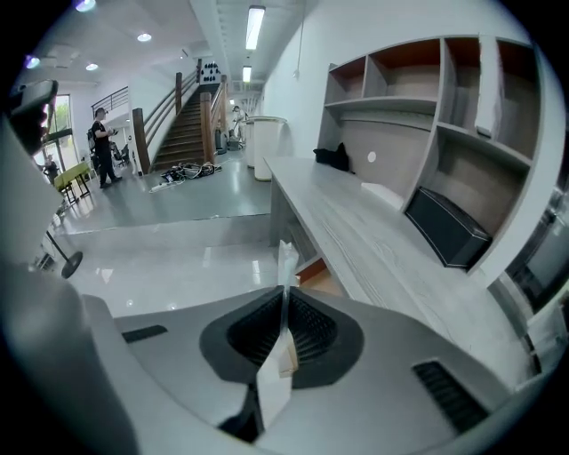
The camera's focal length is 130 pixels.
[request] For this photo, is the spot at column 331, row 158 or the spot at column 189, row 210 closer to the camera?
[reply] spot at column 331, row 158
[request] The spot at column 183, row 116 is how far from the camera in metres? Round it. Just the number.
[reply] 2.77
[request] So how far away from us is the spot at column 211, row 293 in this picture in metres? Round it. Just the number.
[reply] 0.75
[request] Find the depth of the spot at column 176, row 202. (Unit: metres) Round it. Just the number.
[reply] 1.12
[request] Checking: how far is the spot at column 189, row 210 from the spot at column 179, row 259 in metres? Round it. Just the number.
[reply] 0.43
